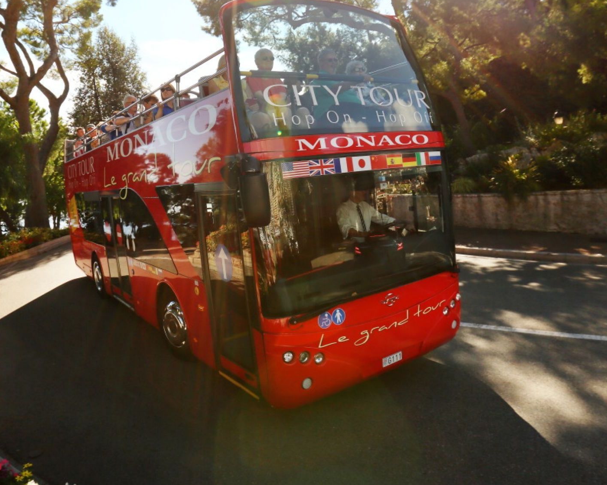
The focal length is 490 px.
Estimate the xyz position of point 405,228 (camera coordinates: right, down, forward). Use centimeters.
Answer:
(105, -16, 511)

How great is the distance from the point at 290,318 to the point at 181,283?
2.33 metres

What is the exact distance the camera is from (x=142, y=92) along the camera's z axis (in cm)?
3732

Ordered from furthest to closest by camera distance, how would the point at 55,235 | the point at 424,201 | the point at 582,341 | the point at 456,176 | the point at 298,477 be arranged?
the point at 55,235, the point at 456,176, the point at 582,341, the point at 424,201, the point at 298,477

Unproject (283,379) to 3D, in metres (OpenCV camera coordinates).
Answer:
(-0.18, 1.23, 4.53)

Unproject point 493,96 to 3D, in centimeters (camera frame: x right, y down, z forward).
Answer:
(978, -757, 2497)

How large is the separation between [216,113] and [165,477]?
3.41m

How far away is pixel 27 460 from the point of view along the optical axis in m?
4.80

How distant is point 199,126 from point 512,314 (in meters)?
5.27

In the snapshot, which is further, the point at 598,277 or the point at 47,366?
the point at 598,277

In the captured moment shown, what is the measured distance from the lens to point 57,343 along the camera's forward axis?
26.1 ft

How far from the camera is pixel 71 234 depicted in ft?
39.9

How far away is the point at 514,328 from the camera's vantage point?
6.84 metres

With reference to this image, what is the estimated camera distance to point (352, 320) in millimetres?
4687

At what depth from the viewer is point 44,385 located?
644 cm

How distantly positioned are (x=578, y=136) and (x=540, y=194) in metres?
4.34

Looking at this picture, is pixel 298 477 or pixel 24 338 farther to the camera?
pixel 24 338

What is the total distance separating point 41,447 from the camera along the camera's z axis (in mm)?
5001

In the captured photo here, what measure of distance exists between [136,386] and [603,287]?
295 inches

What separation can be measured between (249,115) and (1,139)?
2953 centimetres

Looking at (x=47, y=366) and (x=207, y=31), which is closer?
(x=47, y=366)

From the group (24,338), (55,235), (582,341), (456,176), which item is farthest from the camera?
(55,235)

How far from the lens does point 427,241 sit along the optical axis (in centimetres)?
522
